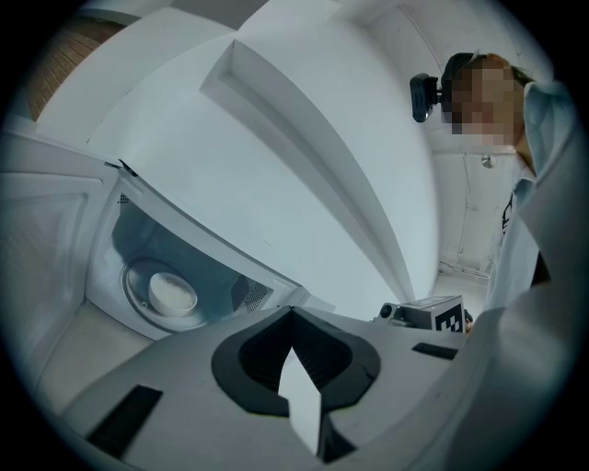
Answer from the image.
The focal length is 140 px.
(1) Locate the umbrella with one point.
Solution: I can't find the umbrella in this picture.
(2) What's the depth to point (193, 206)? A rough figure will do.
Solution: Roughly 15 in.
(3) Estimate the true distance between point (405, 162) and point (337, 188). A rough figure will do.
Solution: Around 23 in, point to point.
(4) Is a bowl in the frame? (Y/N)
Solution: Y
